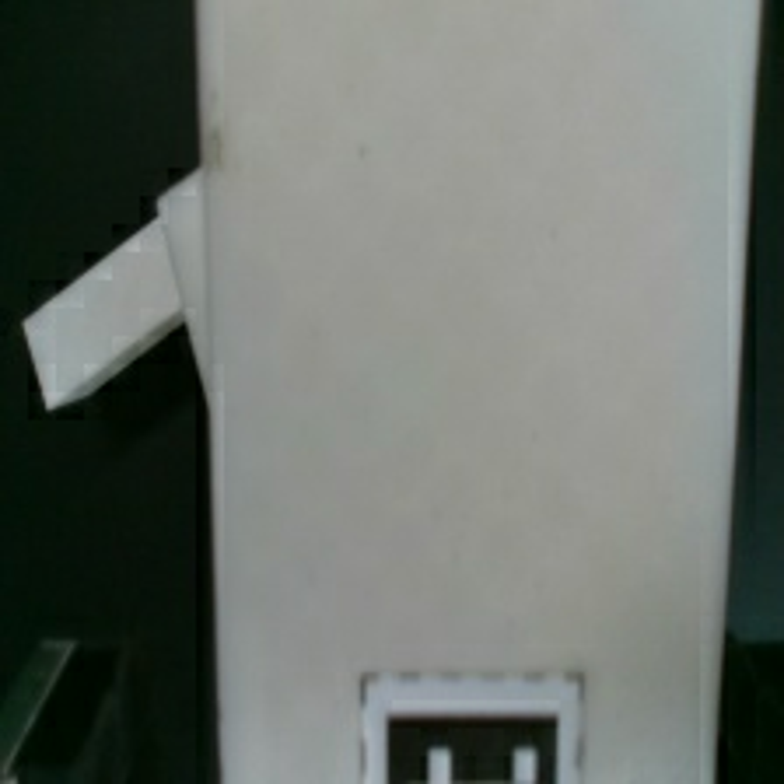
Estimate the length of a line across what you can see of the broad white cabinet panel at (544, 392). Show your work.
True size: about 5.6 cm
Edge pixels: (208, 392), (736, 392)
Size in pixels = 736 - 208 = 528 px
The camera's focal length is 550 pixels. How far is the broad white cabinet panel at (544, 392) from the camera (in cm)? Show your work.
Distance = focal length * true size / size in pixels = 550 * 5.6 / 528 = 5.8 cm
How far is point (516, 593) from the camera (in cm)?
6.2
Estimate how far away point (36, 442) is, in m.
0.23
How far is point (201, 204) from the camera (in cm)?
9.8
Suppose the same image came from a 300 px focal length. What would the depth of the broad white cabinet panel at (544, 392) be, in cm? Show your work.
Distance = focal length * true size / size in pixels = 300 * 5.6 / 528 = 3.2 cm
